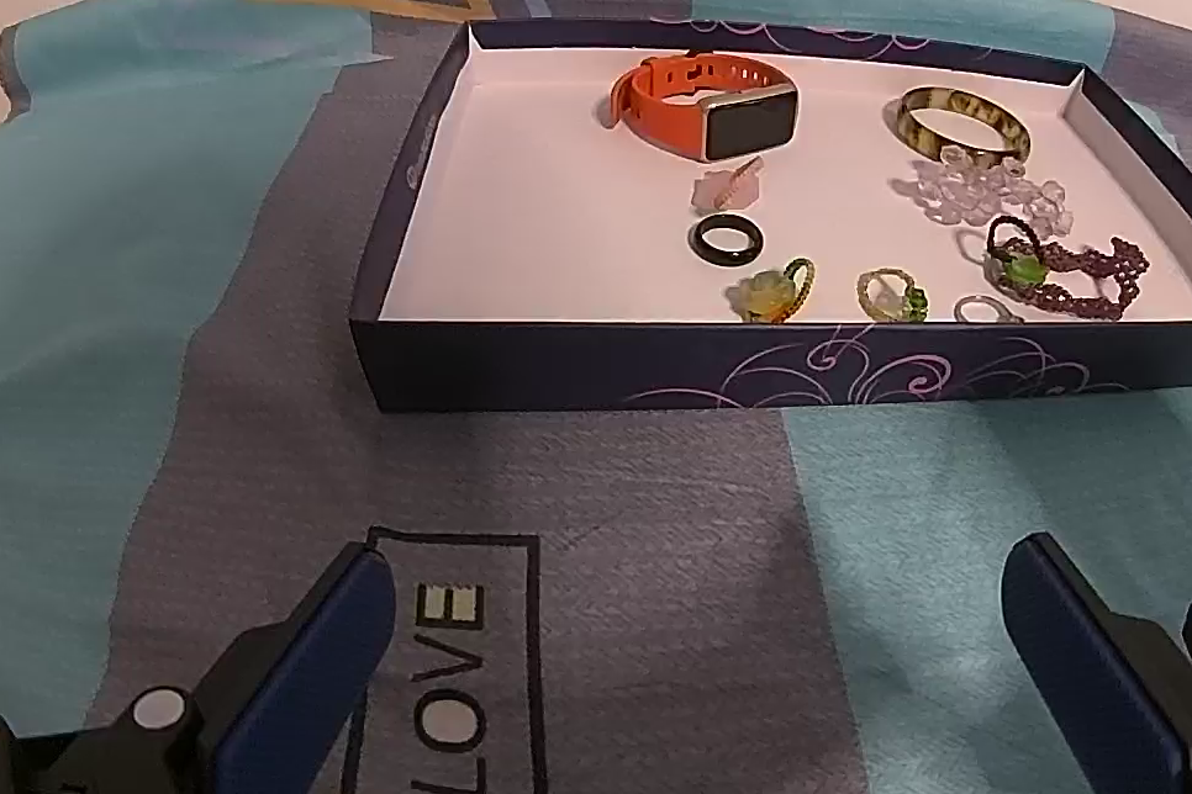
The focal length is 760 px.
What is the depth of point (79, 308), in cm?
19.4
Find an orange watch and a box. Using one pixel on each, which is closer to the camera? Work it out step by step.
Orange watch: pixel (710, 107), depth ≈ 25.7 cm
Box: pixel (815, 388), depth ≈ 19.3 cm
Comparison: 19.3 < 25.7
Answer: box
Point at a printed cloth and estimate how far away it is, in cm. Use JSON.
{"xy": [666, 499], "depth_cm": 17.4}
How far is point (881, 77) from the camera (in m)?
0.322
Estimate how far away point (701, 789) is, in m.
0.126
